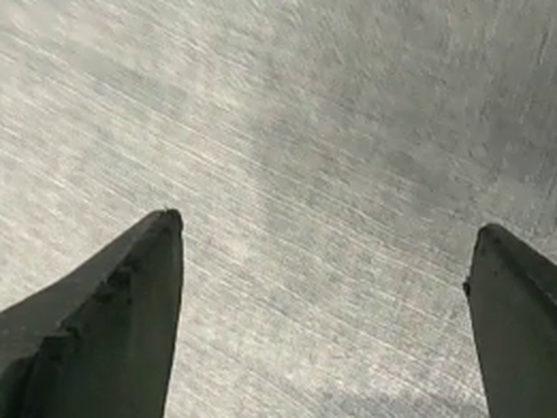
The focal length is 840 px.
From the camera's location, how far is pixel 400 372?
0.602ft

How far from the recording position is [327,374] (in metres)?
0.194

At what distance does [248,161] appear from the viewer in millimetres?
189

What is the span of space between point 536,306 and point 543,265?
17 millimetres

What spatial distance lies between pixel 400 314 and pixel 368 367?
1.6 centimetres

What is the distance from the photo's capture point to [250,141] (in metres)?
0.187

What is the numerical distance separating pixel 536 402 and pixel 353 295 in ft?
0.269

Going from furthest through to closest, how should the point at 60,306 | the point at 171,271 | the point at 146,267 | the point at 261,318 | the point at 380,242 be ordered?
the point at 261,318 > the point at 380,242 > the point at 171,271 > the point at 146,267 > the point at 60,306

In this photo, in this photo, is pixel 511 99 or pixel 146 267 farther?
pixel 511 99

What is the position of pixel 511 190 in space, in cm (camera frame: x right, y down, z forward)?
(4.5, -0.4, 15.9)

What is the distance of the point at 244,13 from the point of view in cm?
17.9

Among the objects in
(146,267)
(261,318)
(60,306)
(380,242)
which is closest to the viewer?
(60,306)

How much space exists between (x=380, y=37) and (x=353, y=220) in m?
0.040

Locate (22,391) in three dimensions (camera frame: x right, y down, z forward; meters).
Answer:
(-0.024, 0.017, 0.081)

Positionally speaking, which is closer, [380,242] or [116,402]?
[116,402]

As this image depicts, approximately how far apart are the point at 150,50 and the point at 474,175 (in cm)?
8.2

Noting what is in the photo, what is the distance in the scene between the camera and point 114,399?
111 millimetres

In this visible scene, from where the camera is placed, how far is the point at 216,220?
0.198m

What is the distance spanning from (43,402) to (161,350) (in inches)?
2.13

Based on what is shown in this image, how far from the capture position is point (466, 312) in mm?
171

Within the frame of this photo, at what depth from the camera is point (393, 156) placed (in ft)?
0.558

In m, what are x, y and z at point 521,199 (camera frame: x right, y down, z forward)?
(0.047, -0.002, 0.159)

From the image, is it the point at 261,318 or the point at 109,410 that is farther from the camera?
the point at 261,318
